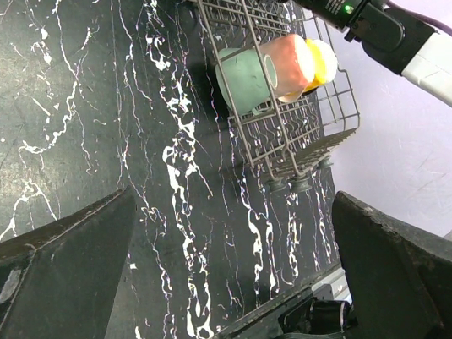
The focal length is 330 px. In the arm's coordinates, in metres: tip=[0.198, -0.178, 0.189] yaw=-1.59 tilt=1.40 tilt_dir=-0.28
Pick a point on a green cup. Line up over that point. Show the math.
Green cup: pixel (245, 76)
Where the gripper would land: (38, 230)
Error right in the image ≈ 0.180 m
Error up in the image ≈ 0.214 m
Image right, in the arm's axes = (cos(yaw), sin(yaw)) = (cos(-1.59), sin(-1.59)) = (-0.019, -1.000)
Image up, in the arm's axes = (-sin(yaw), cos(yaw)) = (1.000, -0.019)
Move = error right · image right + error up · image up = 0.180 · (-0.019, -1.000) + 0.214 · (1.000, -0.019) = (0.211, -0.184) m
Goal = tip + move = (0.198, -0.178) + (0.211, -0.184) = (0.409, -0.362) m
Distance to move = √(0.211² + (-0.184)²) = 0.280 m
Lined up already (within 0.02 m)? 0.280 ≥ 0.02, so no
